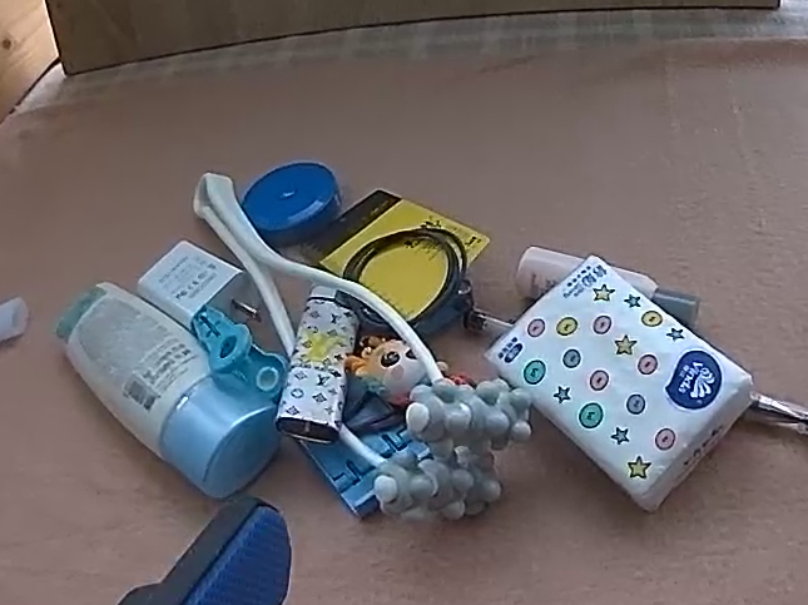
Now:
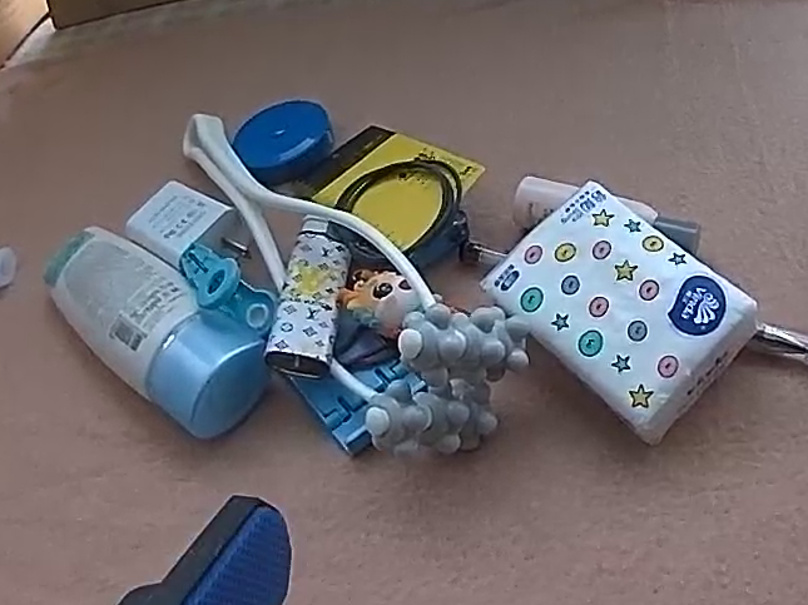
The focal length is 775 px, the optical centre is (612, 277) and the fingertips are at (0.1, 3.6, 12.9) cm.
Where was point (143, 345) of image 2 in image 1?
[156, 405]
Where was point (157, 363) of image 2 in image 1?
[170, 424]
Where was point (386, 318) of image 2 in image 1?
[393, 386]
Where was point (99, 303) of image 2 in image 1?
[111, 362]
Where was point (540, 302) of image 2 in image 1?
[543, 375]
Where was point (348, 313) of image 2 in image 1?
[356, 380]
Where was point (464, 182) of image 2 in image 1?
[469, 252]
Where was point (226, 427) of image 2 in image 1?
[237, 487]
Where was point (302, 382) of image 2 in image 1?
[312, 446]
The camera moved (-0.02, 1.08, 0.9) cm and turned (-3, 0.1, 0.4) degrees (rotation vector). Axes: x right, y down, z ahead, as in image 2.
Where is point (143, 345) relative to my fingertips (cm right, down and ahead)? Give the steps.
In image 1: (156, 405)
Lens distortion: too large to triangulate
Depth by eye ≈ 23.4 cm
Right of the camera ≈ -16.3 cm
Down from the camera ≈ 2.4 cm
Offset = (right, down, depth) − fingertips = (-16.3, 2.4, 23.4) − (0.1, 3.6, 12.9) = (-16.4, -1.2, 10.5) cm
Would closing now pinch that exact spot? no
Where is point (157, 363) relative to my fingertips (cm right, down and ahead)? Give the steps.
In image 1: (170, 424)
Lens distortion: too large to triangulate
Depth by eye ≈ 23.0 cm
Right of the camera ≈ -15.5 cm
Down from the camera ≈ 2.9 cm
Offset = (right, down, depth) − fingertips = (-15.5, 2.9, 23.0) − (0.1, 3.6, 12.9) = (-15.6, -0.7, 10.1) cm
Would closing now pinch that exact spot? no
